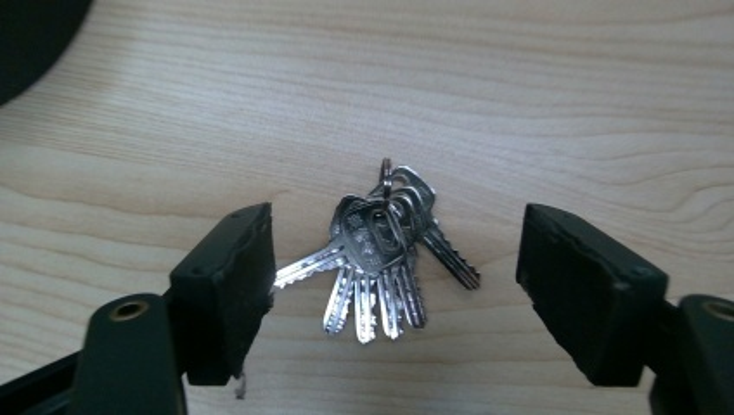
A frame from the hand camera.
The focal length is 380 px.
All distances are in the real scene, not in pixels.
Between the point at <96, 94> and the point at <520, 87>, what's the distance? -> 0.160 metres
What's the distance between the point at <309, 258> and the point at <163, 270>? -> 0.056 metres
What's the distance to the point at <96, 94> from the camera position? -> 0.143 metres
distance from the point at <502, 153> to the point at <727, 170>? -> 0.081 metres
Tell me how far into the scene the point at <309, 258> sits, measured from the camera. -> 0.138 metres
